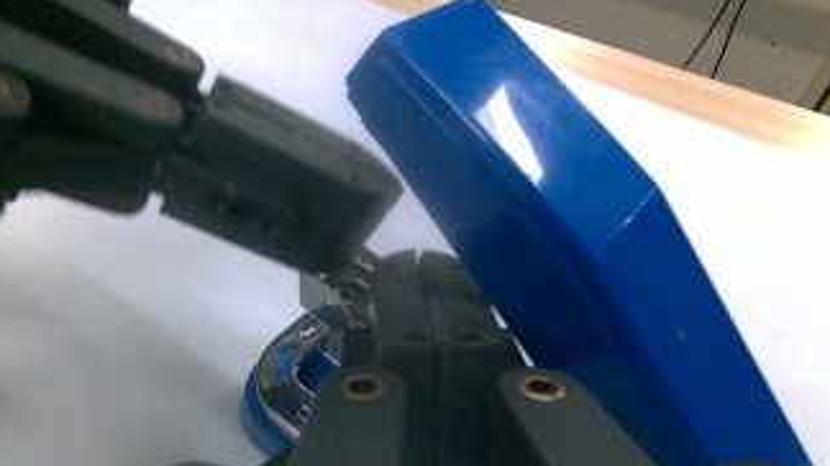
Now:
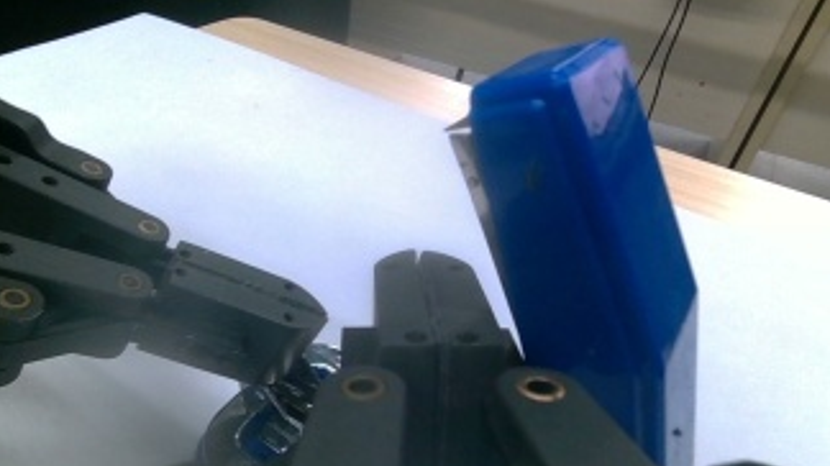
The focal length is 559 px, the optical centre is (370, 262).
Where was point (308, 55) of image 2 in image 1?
out of view
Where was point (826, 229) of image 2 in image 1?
out of view
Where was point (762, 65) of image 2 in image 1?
out of view
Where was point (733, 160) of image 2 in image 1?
hidden
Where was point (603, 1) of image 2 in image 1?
out of view
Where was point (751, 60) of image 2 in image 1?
out of view
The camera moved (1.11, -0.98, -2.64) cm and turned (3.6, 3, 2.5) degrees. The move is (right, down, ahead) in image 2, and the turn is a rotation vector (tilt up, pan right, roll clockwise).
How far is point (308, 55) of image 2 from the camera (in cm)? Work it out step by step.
In image 1: out of view, so can't triangulate
Depth ≈ 44.5 cm
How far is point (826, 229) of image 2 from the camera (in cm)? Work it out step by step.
In image 1: out of view, so can't triangulate
Depth ≈ 29.3 cm
